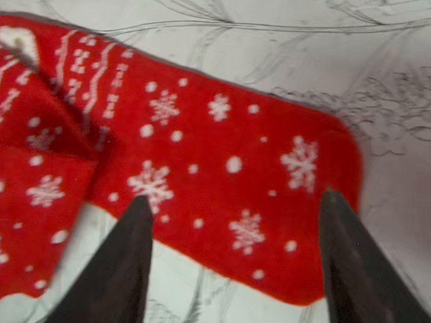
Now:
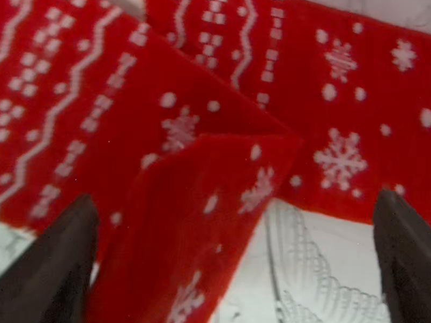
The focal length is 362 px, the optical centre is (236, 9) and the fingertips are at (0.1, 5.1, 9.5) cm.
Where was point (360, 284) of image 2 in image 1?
[167, 299]
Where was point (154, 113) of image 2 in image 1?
[24, 130]
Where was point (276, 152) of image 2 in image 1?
[61, 166]
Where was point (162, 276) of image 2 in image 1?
out of view
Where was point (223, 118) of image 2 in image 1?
[62, 139]
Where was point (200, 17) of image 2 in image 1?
[69, 68]
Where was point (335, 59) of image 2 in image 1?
[160, 105]
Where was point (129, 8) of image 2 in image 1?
[28, 60]
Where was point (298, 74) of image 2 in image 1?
[127, 114]
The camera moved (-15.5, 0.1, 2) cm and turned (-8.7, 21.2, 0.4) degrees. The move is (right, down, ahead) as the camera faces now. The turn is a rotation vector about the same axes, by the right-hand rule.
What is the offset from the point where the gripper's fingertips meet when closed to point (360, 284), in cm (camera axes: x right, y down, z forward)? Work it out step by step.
Match in image 1: (167, 299)
Lens distortion: small
With the camera's turn undone = (167, 299) rotated by (8.7, -21.2, -0.4) degrees = (29, 252)
Parallax in x = 29 - 360 = -331 px
Pixels from centre = 29 - 236 = -207 px
Depth = (focal length * move right - pixels from centre * move ahead) / parallax = (362 * (-15.5) - (-207) * 2) / (-331) = (-5611 - (-414)) / (-331) = -5197 / (-331) = 15.7 cm
Right of the camera ~ 5.4 cm
Down from the camera ~ 11.1 cm
Offset = (right, down, depth) - fingertips = (5.4, 11.1, 15.7) - (0.1, 5.1, 9.5) = (5.3, 6.0, 6.2) cm
If I closed now, would that point be between the fingertips? no
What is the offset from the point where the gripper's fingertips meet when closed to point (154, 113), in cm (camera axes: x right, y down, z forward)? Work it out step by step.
Match in image 1: (24, 130)
Lens distortion: small
With the camera's turn undone = (24, 130) rotated by (8.7, -21.2, -0.4) degrees = (-199, 106)
Parallax in x = -199 - 154 = -353 px
Pixels from centre = -199 - 236 = -435 px
Depth = (focal length * move right - pixels from centre * move ahead) / parallax = (362 * (-15.5) - (-435) * 2) / (-353) = (-5611 - (-870)) / (-353) = -4741 / (-353) = 13.4 cm
Right of the camera ~ -3.0 cm
Down from the camera ~ 3.6 cm
Offset = (right, down, depth) - fingertips = (-3.0, 3.6, 13.4) - (0.1, 5.1, 9.5) = (-3.1, -1.5, 3.9) cm
If I closed now, would that point be between the fingertips? no
